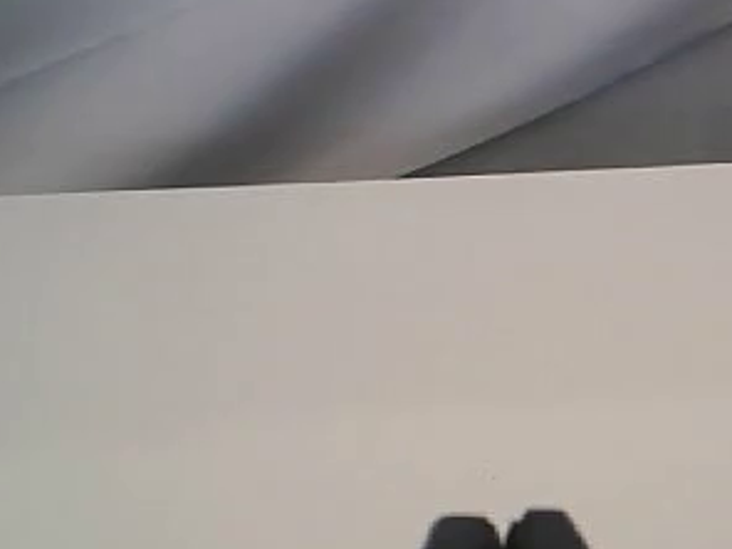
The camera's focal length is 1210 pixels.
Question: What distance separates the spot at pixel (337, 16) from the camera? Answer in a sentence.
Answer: It's about 90.9 centimeters away.

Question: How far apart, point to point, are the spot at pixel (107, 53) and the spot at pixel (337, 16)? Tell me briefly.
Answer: Around 17.4 centimeters.

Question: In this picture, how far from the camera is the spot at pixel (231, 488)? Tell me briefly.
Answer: Maybe 45.4 centimeters.

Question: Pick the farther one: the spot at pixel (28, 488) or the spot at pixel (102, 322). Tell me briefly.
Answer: Looks like the spot at pixel (102, 322).

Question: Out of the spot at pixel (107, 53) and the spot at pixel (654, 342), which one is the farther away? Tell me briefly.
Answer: The spot at pixel (107, 53).

